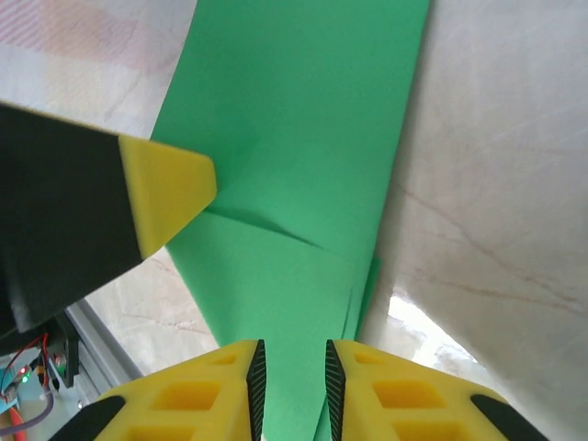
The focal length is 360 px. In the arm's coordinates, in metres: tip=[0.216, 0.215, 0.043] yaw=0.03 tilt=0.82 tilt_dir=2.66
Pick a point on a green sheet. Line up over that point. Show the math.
Green sheet: at (288, 91)
Going straight down, the gripper lands at: (370, 319)
Gap right in the picture ~ -0.027 m
Gap up in the picture ~ 0.077 m
Picture right, in the arm's axes = (cos(yaw), sin(yaw)) = (cos(0.03), sin(0.03)) = (1.000, 0.030)
Picture up, in the arm's axes = (-sin(yaw), cos(yaw)) = (-0.030, 1.000)
Move = gap right * picture right + gap up * picture up = -0.027 * (1.000, 0.030) + 0.077 * (-0.030, 1.000) = (-0.029, 0.076) m
Goal = tip + move = (0.216, 0.215) + (-0.029, 0.076) = (0.187, 0.291) m
Distance to move = sqrt((-0.029)**2 + 0.076**2) = 0.081 m
Already lined up (within 0.02 m)? 0.081 >= 0.02, so no
